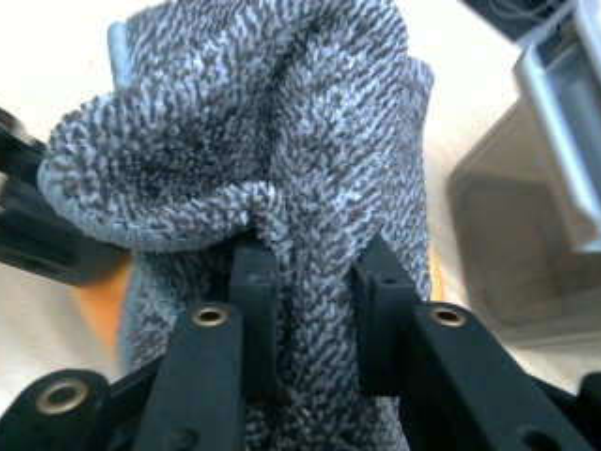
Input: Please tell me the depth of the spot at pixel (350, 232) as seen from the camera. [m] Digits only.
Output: 0.086
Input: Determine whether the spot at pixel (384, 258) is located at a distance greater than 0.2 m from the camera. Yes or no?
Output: No.
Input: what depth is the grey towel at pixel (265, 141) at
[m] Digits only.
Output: 0.094
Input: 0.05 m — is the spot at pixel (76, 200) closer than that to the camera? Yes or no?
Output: No.
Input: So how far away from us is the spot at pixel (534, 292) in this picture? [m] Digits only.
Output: 0.211
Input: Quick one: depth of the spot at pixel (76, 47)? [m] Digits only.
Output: 0.241
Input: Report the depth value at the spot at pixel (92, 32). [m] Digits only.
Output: 0.250
